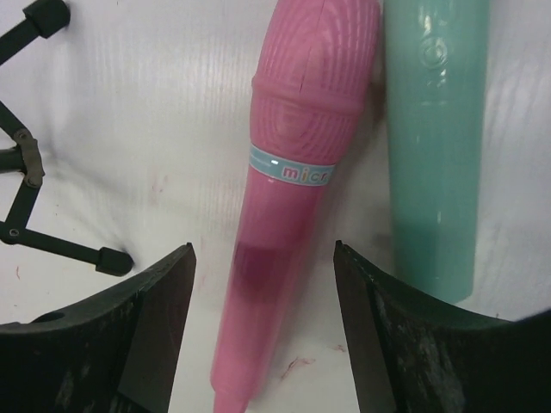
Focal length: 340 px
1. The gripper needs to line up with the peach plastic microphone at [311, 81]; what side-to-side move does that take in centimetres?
Right 1.8 centimeters
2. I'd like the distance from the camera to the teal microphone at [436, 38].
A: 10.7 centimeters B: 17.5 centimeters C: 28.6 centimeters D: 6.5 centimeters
A
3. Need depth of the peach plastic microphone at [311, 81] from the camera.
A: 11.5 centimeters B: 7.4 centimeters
A
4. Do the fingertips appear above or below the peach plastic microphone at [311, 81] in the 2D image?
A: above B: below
B
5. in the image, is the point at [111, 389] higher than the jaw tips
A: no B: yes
A
